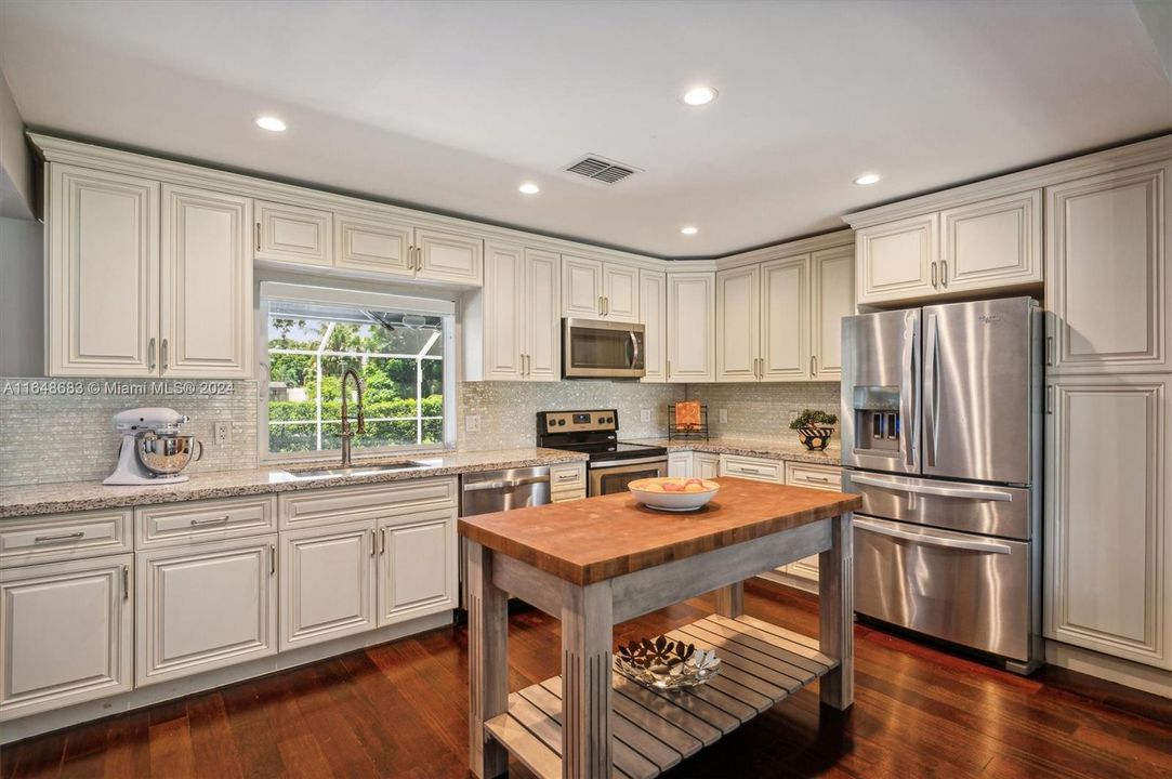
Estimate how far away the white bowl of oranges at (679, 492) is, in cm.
216.4
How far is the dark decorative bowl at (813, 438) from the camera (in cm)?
417.2
